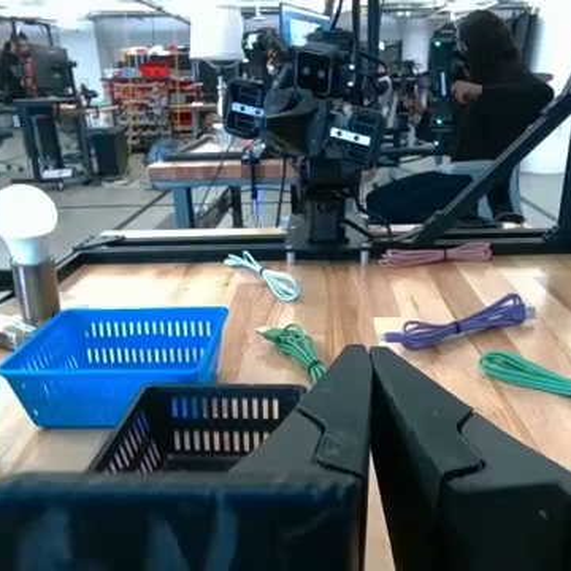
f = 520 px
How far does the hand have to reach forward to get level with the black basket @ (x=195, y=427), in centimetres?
18.2 cm

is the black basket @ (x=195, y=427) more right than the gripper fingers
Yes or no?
No

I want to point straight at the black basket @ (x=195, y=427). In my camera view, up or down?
Down

